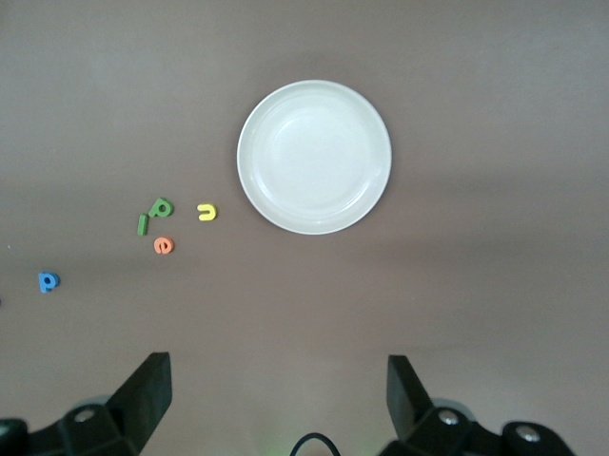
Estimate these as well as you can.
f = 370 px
**Question:** What depth would a depth sensor at the camera report for the spot at (374, 79)?
A) 466 millimetres
B) 865 millimetres
**Answer:** A

**Question:** Which is the more distant of the spot at (318, 418) and the spot at (504, 288)?
A) the spot at (318, 418)
B) the spot at (504, 288)
**Answer:** A

**Question:** What's the distance from my viewpoint to the beige plate at (314, 157)?
A) 263 millimetres
B) 1755 millimetres
C) 932 millimetres
D) 495 millimetres
**Answer:** D

**Question:** How far does the spot at (487, 390) lie from the point of view of this shot?
A) 334 millimetres
B) 601 millimetres
C) 1082 millimetres
**Answer:** B

**Question:** I'm checking: the spot at (501, 101) further than 990 millimetres from the camera?
A) No
B) Yes
**Answer:** A

